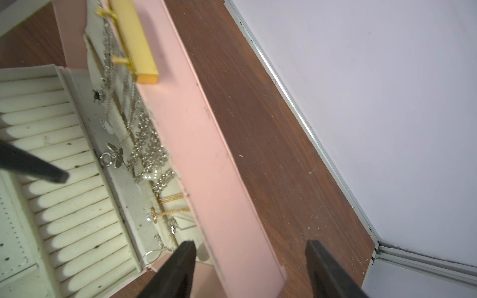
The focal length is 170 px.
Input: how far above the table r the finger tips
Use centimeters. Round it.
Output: around 22cm
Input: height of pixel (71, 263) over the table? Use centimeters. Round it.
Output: around 7cm
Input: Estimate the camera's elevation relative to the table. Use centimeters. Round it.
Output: around 31cm
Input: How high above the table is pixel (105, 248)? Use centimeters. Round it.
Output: around 7cm
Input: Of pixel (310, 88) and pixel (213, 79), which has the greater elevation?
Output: pixel (310, 88)
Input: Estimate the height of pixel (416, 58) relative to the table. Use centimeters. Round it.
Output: around 25cm
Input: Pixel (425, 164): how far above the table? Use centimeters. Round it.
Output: around 20cm
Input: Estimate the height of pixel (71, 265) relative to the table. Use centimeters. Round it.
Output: around 7cm
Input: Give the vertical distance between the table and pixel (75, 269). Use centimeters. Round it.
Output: around 7cm
